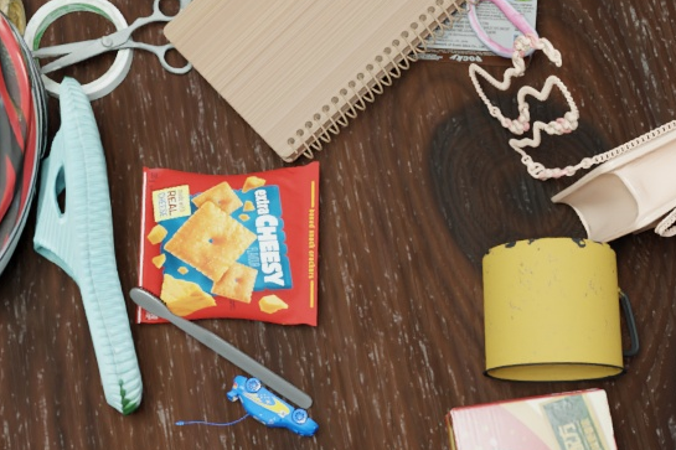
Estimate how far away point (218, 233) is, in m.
0.890
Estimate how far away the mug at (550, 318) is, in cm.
84.3
